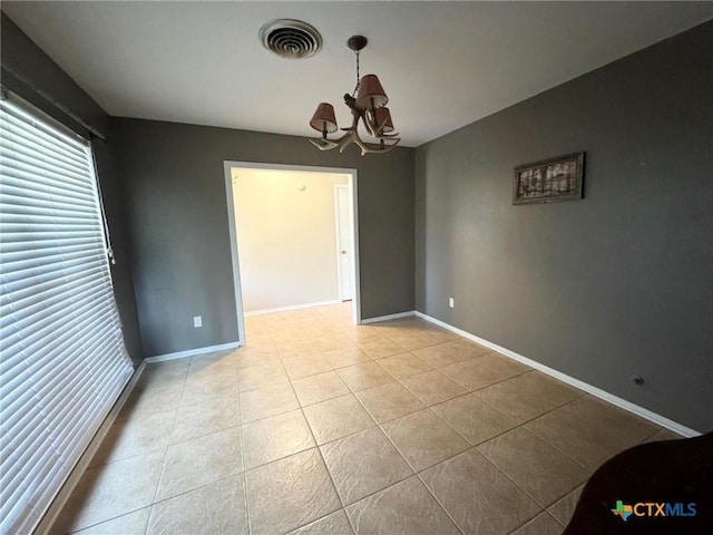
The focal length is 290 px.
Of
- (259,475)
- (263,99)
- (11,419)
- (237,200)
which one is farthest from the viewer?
(237,200)

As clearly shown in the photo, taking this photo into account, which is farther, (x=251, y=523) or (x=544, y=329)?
(x=544, y=329)

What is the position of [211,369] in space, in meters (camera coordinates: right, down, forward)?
(-1.37, 0.96, 2.73)

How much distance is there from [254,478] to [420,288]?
3021 millimetres

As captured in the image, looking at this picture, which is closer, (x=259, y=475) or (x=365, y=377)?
(x=259, y=475)

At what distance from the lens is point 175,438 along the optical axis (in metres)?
1.84

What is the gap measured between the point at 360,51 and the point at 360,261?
2354 millimetres

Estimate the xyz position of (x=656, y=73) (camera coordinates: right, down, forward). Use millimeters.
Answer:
(1782, -1154, 1715)

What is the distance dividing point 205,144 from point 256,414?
2531mm

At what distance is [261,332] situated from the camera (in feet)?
12.2

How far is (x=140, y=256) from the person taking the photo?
2.77 metres

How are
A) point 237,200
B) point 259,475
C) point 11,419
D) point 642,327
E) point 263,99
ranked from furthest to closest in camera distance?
point 237,200 > point 263,99 > point 642,327 > point 259,475 > point 11,419

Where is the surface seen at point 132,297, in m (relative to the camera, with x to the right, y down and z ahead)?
(-2.11, 0.28, 2.72)

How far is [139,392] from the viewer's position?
2.37 metres

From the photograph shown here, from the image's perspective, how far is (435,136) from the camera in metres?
3.43

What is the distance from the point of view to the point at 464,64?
189 centimetres

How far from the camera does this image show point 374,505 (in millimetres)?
1369

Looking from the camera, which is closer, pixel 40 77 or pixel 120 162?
pixel 40 77

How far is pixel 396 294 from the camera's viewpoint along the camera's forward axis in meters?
4.05

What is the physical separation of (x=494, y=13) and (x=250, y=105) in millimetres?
1861

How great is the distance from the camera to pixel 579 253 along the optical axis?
2.19 m

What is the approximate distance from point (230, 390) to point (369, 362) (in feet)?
4.06

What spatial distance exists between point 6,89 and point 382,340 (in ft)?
10.5
